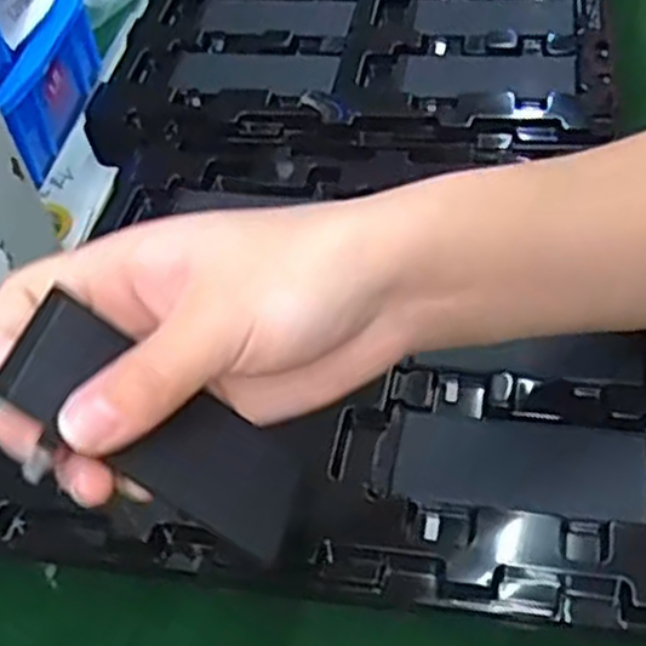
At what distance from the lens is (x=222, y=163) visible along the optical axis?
465 millimetres

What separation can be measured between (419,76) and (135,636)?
1.015 feet

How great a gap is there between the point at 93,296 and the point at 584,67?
32.1 centimetres

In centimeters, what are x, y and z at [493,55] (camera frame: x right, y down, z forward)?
(9.4, -14.7, 49.0)

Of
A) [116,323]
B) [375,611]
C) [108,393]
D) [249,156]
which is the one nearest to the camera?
[108,393]

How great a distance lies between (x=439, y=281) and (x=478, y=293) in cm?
1.7

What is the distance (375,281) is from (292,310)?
2.6cm

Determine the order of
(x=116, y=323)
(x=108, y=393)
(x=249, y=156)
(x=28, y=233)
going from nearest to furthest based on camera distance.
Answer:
1. (x=108, y=393)
2. (x=116, y=323)
3. (x=28, y=233)
4. (x=249, y=156)

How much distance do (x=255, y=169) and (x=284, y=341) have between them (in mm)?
225

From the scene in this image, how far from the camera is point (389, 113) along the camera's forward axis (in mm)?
464

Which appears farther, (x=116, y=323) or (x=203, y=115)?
(x=203, y=115)

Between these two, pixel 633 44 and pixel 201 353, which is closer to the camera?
pixel 201 353

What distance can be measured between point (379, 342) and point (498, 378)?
103mm

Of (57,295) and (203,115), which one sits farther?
(203,115)

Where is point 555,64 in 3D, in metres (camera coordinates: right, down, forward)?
(0.125, -0.138, 0.477)

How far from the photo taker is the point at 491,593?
307 mm

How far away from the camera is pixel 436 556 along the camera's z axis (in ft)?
1.05

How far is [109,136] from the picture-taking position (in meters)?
0.49

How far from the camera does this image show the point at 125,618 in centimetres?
33.9

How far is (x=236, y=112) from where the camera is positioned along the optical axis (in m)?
0.48

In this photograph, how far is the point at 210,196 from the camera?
0.46 metres

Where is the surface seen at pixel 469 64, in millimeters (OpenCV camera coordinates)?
(80, -141, 487)

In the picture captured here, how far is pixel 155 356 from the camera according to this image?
9.68 inches
